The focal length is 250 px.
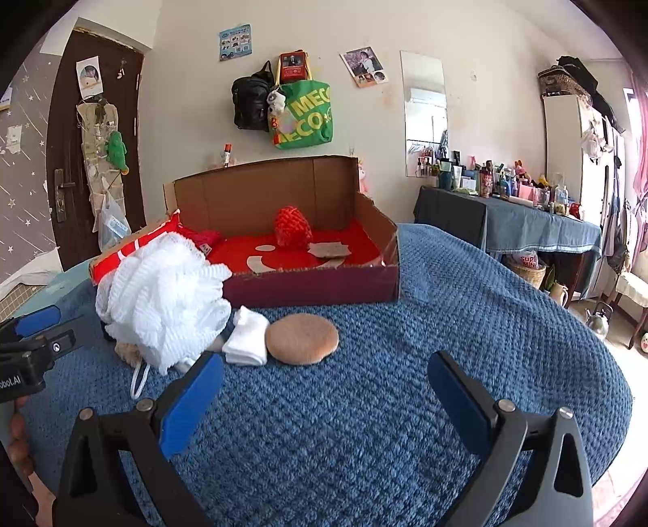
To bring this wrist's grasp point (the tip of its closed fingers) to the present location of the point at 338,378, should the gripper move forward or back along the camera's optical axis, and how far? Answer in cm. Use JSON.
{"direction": "forward", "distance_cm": 2.1}

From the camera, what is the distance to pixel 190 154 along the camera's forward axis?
1224 millimetres

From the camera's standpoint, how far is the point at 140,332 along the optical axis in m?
0.113

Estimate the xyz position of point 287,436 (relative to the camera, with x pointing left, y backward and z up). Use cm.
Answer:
(1.9, -11.1, -8.1)

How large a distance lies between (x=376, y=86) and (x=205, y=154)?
3.599ft

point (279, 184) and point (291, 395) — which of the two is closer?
point (291, 395)

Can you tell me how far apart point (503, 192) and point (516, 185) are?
0.395 feet

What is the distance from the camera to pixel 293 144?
1.150 metres

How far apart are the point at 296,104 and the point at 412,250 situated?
1.102 metres

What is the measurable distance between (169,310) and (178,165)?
1.579 metres

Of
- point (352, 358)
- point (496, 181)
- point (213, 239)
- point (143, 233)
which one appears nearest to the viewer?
point (352, 358)

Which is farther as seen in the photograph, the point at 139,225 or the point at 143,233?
the point at 139,225

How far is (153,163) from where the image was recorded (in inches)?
47.91

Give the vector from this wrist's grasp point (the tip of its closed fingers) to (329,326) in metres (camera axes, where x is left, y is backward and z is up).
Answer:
(-0.002, -0.061, 0.002)

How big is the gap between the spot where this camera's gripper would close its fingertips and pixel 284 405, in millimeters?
44

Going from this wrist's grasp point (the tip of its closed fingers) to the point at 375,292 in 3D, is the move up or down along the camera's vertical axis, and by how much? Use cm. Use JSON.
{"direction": "up", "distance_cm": 2.6}

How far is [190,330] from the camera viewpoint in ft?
0.465

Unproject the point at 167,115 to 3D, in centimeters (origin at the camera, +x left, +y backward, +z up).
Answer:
(100.9, -108.4, 106.1)

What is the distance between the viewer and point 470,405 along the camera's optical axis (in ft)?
0.213

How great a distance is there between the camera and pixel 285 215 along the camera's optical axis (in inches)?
14.46

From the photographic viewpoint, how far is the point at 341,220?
444 mm

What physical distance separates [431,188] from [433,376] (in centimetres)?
138.3

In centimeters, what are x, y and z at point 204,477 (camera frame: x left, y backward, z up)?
(5.9, -8.3, -9.7)

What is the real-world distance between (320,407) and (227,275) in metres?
0.112

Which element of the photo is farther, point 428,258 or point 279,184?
point 279,184

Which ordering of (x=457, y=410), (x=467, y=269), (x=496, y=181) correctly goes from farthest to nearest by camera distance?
(x=496, y=181)
(x=467, y=269)
(x=457, y=410)

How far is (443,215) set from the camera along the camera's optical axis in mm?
1106
